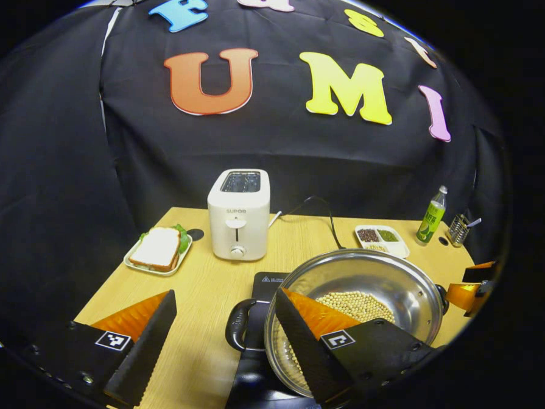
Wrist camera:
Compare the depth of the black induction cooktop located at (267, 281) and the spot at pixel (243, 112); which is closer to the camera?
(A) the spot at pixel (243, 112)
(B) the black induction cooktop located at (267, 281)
B
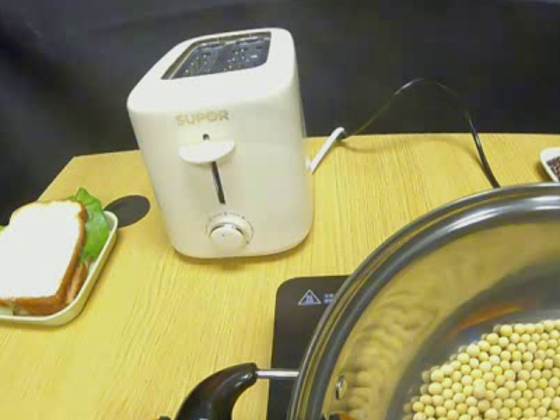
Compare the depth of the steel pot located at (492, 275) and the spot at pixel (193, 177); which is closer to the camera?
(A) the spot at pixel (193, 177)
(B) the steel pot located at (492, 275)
B
